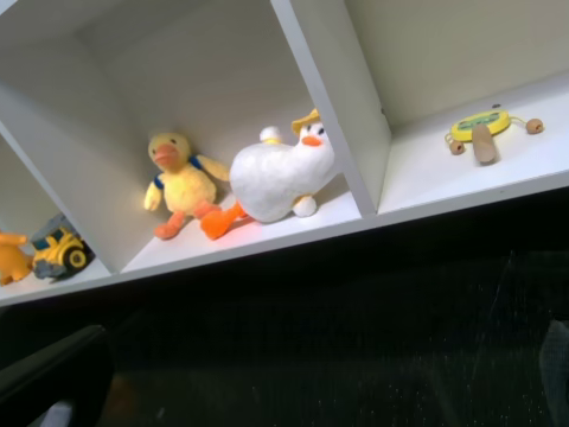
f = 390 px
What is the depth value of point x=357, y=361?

12.1 in.

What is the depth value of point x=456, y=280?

13.0 in.

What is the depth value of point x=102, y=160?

18.6 in.

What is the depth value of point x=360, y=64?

15.6 in.

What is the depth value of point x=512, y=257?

12.8 in.

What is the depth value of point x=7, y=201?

29.5 in.

